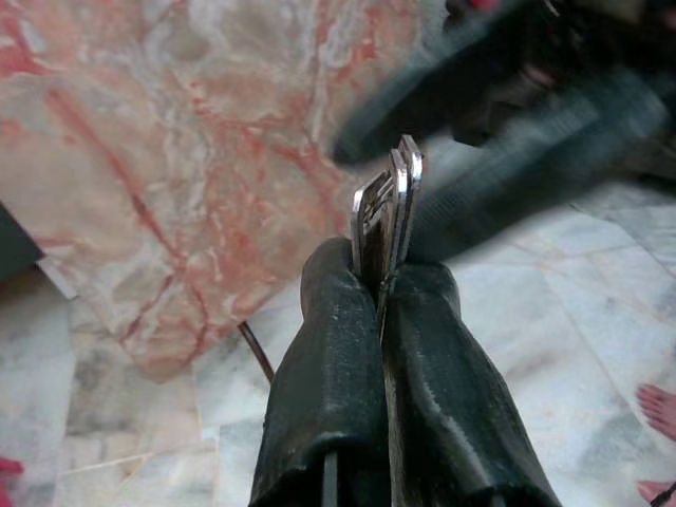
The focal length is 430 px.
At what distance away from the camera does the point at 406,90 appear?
0.428 ft

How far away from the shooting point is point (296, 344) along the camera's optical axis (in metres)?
0.069

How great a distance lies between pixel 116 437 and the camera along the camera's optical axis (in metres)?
0.958

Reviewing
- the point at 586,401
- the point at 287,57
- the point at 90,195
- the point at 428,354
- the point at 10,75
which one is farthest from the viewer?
the point at 586,401

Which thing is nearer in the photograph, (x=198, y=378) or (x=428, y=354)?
(x=428, y=354)

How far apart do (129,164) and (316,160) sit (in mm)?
363

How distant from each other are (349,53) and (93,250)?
0.586 metres

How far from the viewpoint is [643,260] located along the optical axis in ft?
3.733

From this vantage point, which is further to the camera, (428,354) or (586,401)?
(586,401)

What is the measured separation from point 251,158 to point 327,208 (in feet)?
0.745

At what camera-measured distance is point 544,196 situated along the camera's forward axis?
0.095 m

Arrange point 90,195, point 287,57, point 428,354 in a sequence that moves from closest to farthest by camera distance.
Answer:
point 428,354 → point 90,195 → point 287,57

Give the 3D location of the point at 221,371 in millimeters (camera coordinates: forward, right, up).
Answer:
(1063, -303, -298)

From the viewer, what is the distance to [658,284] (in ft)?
3.516

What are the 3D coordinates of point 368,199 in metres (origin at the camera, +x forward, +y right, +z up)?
(0.082, 0.005, 0.010)

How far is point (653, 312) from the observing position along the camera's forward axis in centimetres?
101.2

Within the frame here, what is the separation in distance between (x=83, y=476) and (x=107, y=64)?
0.843 m

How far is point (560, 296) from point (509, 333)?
0.620 ft

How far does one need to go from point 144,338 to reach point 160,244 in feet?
0.538

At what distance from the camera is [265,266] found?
33.17 inches

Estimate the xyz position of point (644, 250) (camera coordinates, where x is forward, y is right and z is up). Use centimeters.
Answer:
(116.3, 84.2, 0.7)

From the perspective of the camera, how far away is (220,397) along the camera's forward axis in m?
1.005

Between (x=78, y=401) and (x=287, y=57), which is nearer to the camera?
(x=287, y=57)
